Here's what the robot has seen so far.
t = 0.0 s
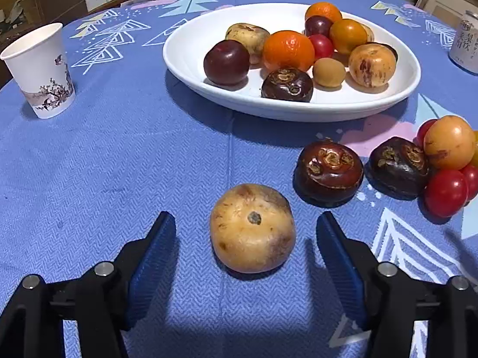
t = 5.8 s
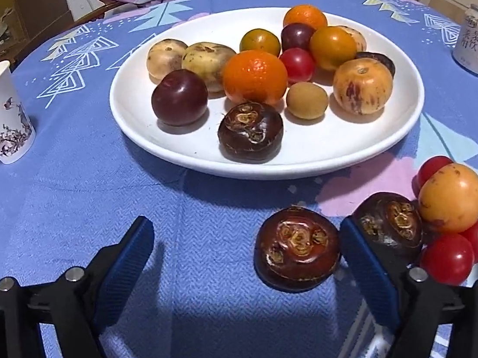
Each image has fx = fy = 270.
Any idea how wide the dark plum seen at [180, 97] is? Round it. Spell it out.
Four centimetres

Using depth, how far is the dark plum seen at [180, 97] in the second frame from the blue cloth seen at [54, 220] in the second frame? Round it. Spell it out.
Twelve centimetres

